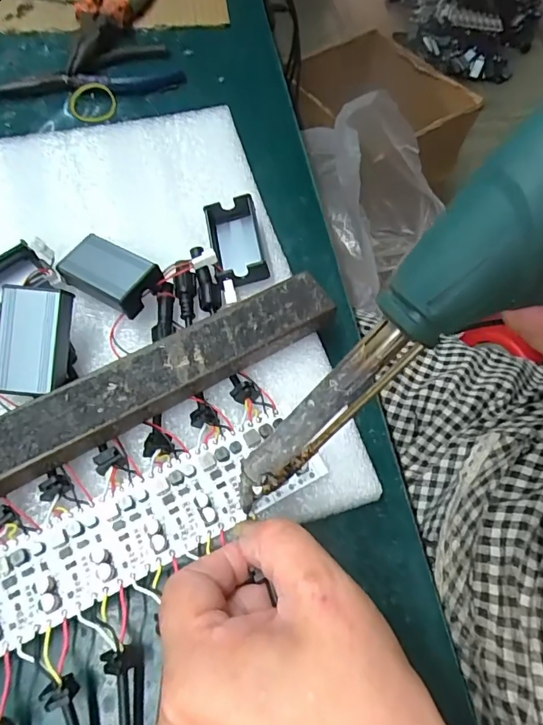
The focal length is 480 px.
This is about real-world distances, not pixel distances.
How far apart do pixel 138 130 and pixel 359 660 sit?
310 mm

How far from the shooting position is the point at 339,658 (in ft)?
0.473

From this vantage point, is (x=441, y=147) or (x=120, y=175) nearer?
(x=120, y=175)

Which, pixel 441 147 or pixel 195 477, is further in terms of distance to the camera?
pixel 441 147

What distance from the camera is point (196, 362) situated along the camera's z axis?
231 millimetres

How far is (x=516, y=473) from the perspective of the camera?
0.969 feet

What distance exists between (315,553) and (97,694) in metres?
0.117

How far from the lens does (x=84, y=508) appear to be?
21.4cm

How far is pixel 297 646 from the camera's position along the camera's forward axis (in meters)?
0.146

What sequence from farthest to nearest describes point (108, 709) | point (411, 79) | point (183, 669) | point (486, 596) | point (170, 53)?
1. point (411, 79)
2. point (170, 53)
3. point (486, 596)
4. point (108, 709)
5. point (183, 669)

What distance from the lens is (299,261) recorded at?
0.305 meters

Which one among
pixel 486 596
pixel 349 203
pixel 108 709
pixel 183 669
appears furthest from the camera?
pixel 349 203

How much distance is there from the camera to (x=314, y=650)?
14.4cm

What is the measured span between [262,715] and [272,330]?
0.518 feet

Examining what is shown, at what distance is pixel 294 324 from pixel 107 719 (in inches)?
7.45

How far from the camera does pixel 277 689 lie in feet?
0.447

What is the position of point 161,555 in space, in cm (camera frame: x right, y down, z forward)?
(-4.8, 8.3, 20.7)

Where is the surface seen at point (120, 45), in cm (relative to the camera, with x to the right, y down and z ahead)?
(-11.6, -24.4, 37.1)

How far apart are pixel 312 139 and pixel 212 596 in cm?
74.8

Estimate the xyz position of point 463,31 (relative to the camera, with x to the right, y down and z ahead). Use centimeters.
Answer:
(57.1, -98.4, 143.2)

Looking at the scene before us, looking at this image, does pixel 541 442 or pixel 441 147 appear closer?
pixel 541 442

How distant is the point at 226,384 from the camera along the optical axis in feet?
0.805

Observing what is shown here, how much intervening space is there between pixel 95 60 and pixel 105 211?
0.141 meters
